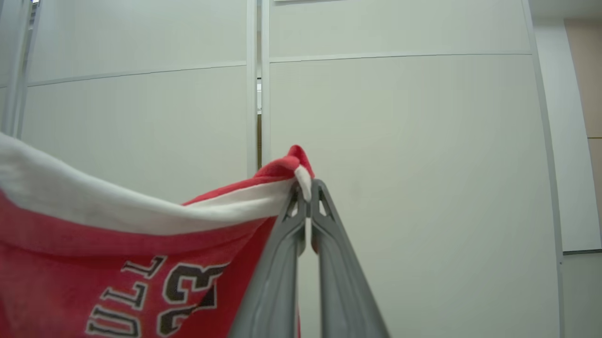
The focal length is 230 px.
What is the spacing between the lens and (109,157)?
2.844ft

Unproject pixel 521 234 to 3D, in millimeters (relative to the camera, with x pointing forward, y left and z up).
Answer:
(730, -721, -215)

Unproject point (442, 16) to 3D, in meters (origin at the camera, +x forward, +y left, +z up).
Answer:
(0.823, -0.517, 0.557)

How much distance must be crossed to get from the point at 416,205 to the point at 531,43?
0.730m

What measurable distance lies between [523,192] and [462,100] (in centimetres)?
36.3

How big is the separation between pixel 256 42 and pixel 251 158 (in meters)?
0.443

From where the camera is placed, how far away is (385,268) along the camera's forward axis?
74.9cm

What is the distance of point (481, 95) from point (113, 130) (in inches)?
53.24

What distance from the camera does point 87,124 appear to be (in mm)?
880

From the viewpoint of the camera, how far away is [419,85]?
2.635ft

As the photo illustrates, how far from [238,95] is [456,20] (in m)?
0.840

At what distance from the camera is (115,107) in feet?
2.872

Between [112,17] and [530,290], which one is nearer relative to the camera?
[530,290]

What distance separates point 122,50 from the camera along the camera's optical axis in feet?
2.931

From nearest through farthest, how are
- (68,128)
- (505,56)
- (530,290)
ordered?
(530,290) < (505,56) < (68,128)

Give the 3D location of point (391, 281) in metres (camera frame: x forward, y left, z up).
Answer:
(0.743, -0.291, -0.364)

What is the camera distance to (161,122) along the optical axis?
85.9 cm

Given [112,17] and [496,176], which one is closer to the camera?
[496,176]

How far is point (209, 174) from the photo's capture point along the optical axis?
2.738 feet

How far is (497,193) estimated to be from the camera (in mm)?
748

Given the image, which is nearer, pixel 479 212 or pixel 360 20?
pixel 479 212

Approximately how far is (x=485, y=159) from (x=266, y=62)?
0.828 meters

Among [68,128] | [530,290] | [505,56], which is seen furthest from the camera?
[68,128]
